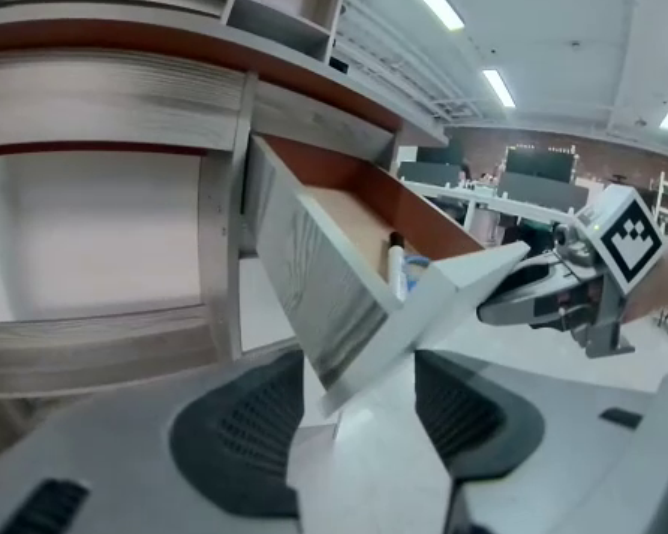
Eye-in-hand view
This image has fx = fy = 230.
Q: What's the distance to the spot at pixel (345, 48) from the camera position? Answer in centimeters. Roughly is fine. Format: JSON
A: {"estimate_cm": 236}
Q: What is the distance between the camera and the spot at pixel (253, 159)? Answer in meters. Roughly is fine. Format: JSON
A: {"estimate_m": 0.17}
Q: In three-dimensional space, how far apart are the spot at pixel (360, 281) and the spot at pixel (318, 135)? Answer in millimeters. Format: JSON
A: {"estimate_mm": 198}
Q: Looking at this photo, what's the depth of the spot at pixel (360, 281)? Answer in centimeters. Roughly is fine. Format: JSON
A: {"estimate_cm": 10}
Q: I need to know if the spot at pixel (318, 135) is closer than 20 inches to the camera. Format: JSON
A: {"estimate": true}
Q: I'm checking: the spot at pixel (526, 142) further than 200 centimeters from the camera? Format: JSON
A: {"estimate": true}
